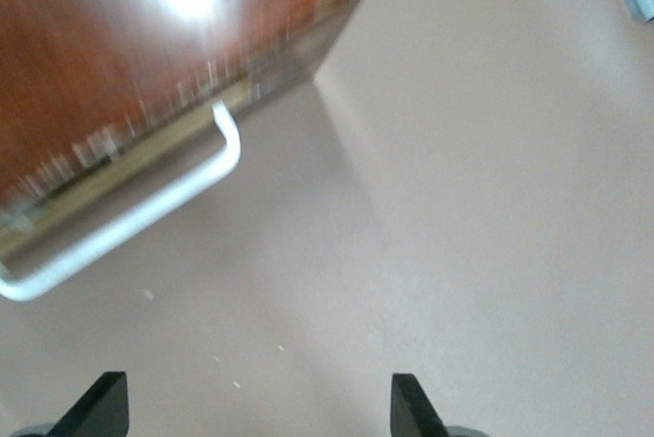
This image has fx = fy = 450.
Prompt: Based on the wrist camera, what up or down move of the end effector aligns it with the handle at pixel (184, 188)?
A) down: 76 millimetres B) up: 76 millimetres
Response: B) up: 76 millimetres

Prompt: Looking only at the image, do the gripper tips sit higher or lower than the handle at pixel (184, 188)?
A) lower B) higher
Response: A) lower

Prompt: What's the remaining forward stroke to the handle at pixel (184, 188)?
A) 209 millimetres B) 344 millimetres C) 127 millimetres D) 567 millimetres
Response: C) 127 millimetres

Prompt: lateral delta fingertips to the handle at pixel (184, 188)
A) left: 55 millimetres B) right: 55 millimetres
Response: A) left: 55 millimetres

